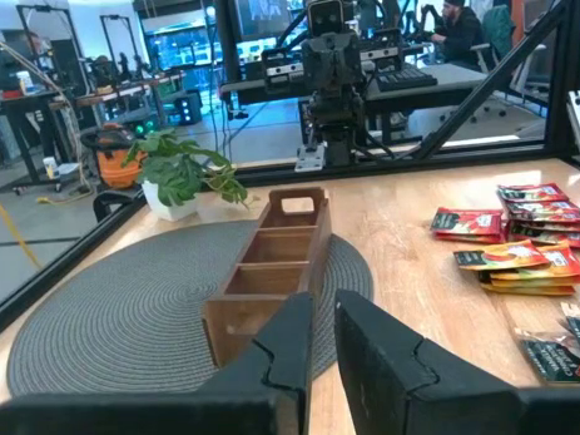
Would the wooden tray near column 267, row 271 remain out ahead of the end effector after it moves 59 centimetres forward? no
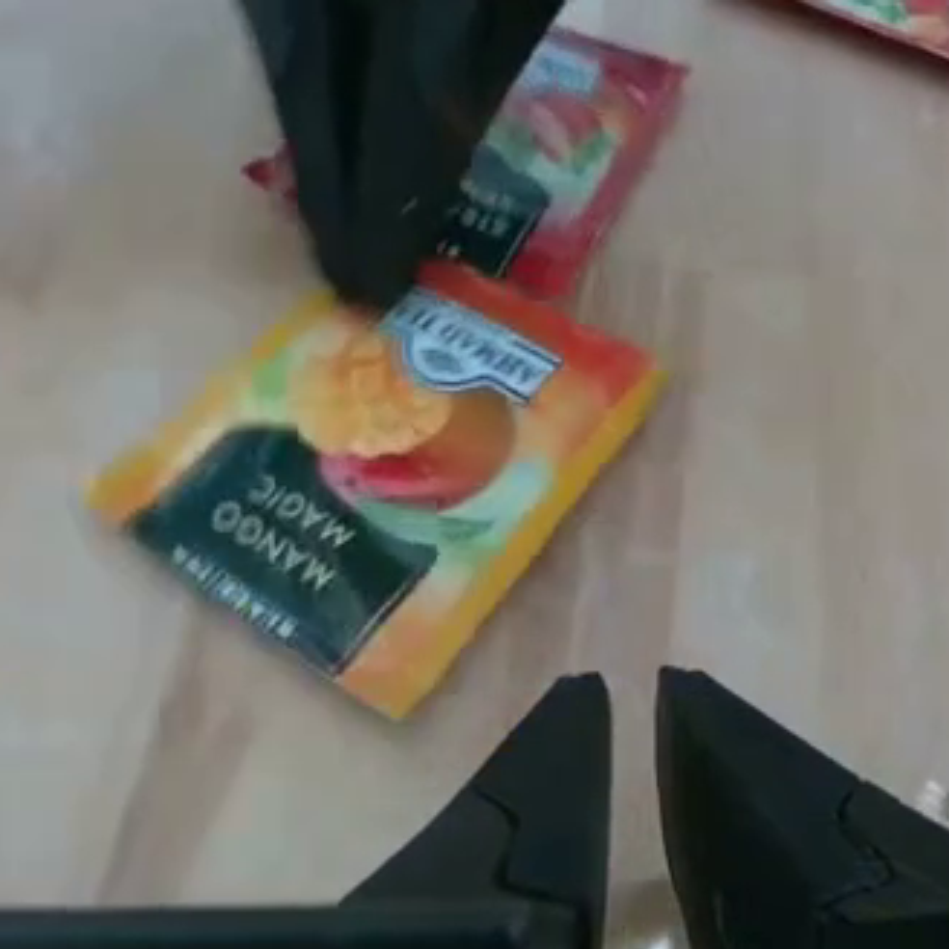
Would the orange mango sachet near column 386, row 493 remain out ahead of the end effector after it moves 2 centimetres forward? yes
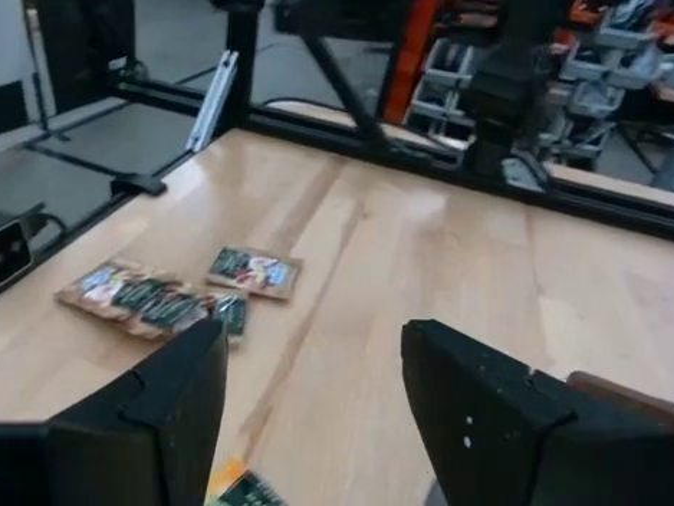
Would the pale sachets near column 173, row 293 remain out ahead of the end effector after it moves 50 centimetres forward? no
